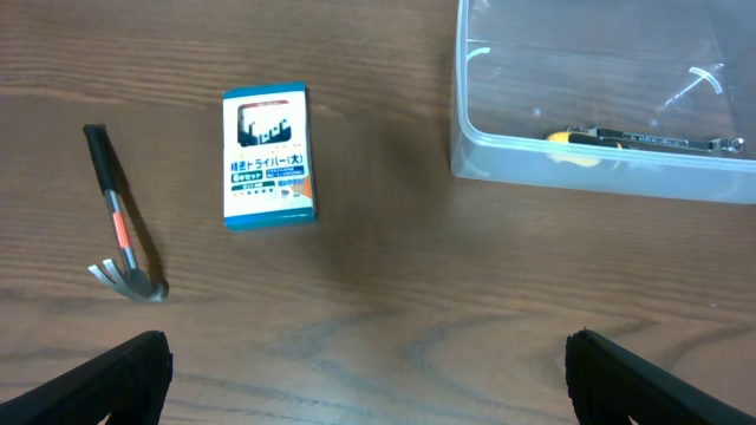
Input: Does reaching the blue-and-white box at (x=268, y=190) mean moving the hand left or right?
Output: Left
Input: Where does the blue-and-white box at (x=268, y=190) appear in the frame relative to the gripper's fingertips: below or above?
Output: Above
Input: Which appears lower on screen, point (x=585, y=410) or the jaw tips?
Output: Point (x=585, y=410)
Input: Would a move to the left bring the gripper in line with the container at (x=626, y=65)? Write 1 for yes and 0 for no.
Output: 0
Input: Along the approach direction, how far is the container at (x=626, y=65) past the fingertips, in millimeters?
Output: 363 millimeters
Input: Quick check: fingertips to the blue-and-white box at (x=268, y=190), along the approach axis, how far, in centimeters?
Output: 23.5 centimeters
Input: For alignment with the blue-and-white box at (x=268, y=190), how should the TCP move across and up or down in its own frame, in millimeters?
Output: Left 96 millimeters, down 56 millimeters
